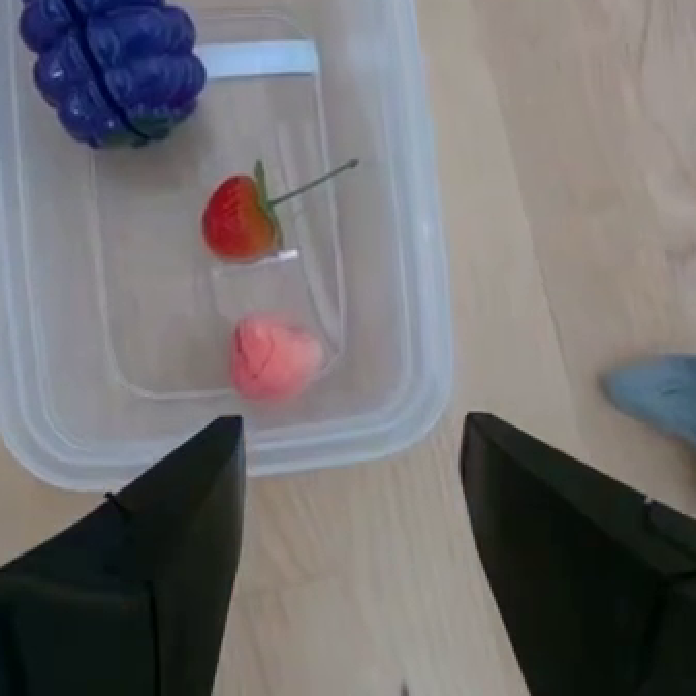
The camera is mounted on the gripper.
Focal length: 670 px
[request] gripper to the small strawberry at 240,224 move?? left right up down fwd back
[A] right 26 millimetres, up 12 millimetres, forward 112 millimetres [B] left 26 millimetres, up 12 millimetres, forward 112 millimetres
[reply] B
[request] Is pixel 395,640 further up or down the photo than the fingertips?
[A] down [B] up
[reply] A
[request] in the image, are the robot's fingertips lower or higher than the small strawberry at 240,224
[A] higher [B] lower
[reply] B
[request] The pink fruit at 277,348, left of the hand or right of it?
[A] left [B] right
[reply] A
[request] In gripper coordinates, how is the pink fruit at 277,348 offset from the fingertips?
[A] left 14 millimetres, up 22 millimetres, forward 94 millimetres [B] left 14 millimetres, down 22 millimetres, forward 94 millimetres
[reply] B
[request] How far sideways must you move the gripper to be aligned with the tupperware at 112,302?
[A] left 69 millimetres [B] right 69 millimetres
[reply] A
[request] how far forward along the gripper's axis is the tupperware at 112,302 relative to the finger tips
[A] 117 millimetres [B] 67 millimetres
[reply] A
